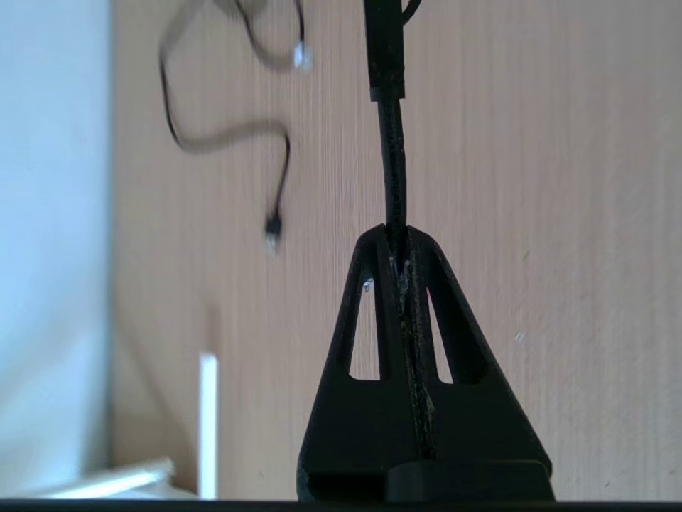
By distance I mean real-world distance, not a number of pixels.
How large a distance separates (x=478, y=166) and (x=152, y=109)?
0.305 metres

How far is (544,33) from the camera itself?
303 mm

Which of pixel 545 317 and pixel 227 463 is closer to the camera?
pixel 545 317

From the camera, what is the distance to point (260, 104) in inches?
15.40

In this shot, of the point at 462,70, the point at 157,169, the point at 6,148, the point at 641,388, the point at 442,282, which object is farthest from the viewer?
the point at 157,169

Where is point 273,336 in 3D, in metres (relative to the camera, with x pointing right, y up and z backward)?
(-0.056, -0.067, -0.383)

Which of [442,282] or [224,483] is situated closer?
[442,282]

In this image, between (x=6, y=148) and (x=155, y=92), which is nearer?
(x=6, y=148)

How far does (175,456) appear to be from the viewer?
42.1 centimetres

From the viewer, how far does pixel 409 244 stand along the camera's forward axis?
117 mm

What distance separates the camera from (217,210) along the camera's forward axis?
0.406 metres

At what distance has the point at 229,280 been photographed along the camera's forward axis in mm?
401

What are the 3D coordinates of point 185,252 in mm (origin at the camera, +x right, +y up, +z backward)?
(-140, 3, -420)

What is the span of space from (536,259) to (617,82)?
121 millimetres

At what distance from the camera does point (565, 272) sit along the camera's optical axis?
0.297 m

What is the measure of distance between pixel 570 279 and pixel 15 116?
0.441 meters

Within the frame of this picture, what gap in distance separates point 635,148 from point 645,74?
0.149 feet

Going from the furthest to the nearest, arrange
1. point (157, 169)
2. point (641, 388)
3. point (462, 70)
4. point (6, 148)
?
point (157, 169) > point (6, 148) > point (462, 70) > point (641, 388)

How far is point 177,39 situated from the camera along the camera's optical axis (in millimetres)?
428

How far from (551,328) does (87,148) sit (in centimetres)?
42.7

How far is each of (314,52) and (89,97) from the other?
0.738 ft

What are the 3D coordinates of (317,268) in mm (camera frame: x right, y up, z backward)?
(-19, -10, -368)

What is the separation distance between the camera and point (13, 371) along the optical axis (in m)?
0.378
